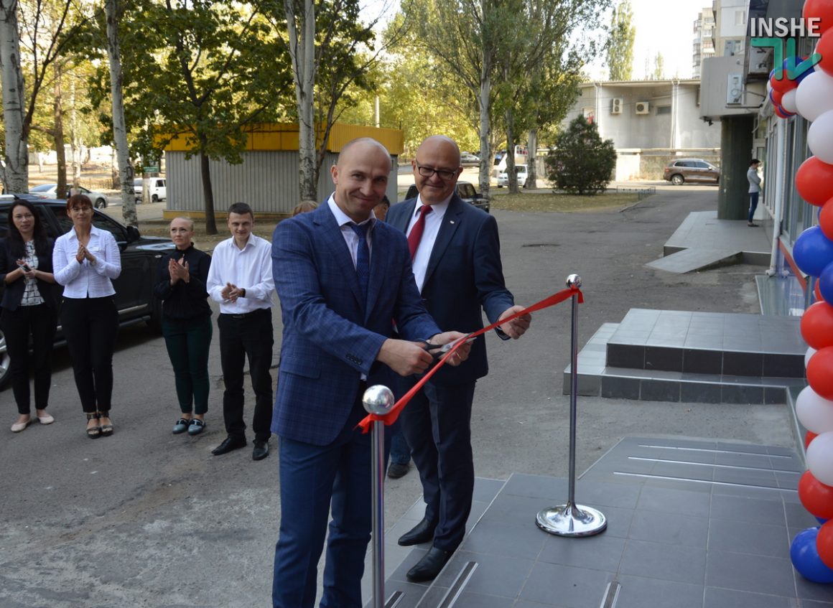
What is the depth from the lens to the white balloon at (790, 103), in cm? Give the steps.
Edges: (791, 89), (792, 114)
Actual span across the view ≈ 16.9 cm
Span in pixels = √((792 - 791)² + (114 - 89)²) = 25 px
Focal length ≈ 810 px
Distance from the camera = focal length × actual span / span in pixels = 810 × 16.9 / 25 = 547.6 cm
